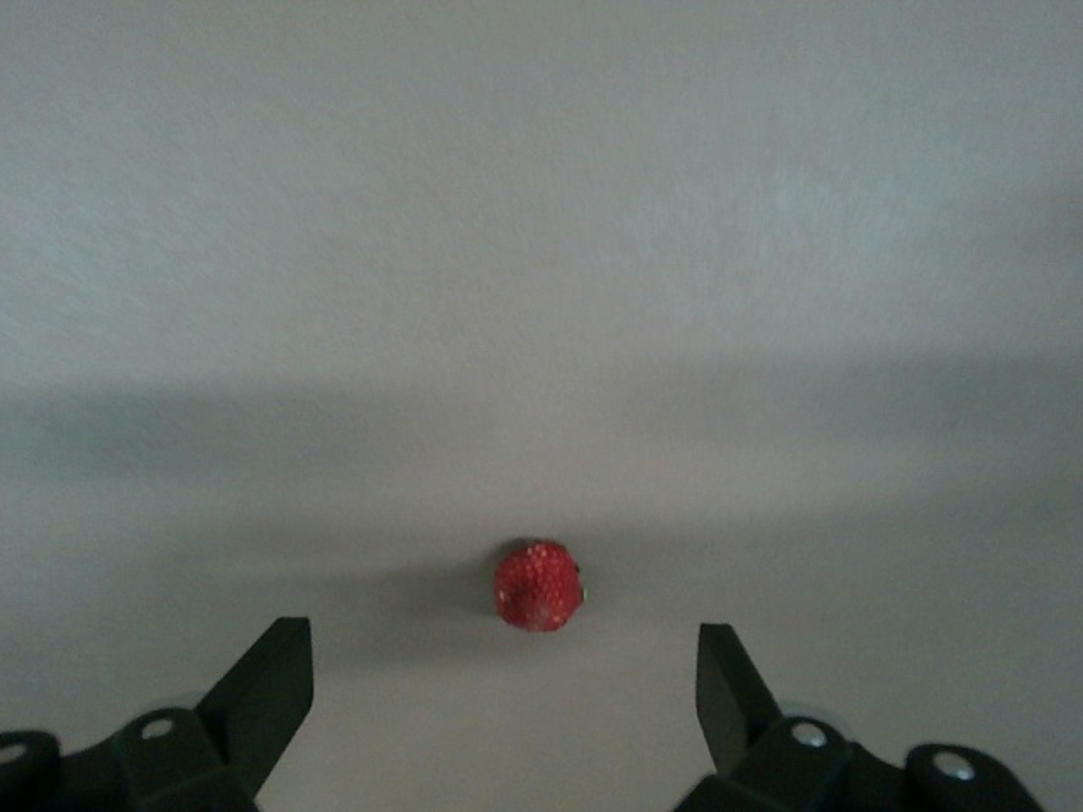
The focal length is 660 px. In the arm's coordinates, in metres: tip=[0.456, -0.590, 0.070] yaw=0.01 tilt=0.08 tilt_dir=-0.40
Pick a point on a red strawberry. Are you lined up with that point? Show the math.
Red strawberry: pixel (535, 584)
Spot straight below the gripper: (504, 584)
Error right in the picture ≈ 0.010 m
Error up in the picture ≈ 0.002 m
Picture right, in the arm's axes = (cos(yaw), sin(yaw)) = (cos(0.01), sin(0.01)) = (1.000, 0.010)
Picture up, in the arm's axes = (-sin(yaw), cos(yaw)) = (-0.010, 1.000)
Move = error right × picture right + error up × picture up = 0.010 × (1.000, 0.010) + 0.002 × (-0.010, 1.000) = (0.010, 0.002) m
New position = tip + move = (0.456, -0.590) + (0.010, 0.002) = (0.466, -0.588) m
Distance to move = √(0.010² + 0.002²) = 0.010 m
Lined up (within 0.02 m)? 0.010 < 0.02, so yes
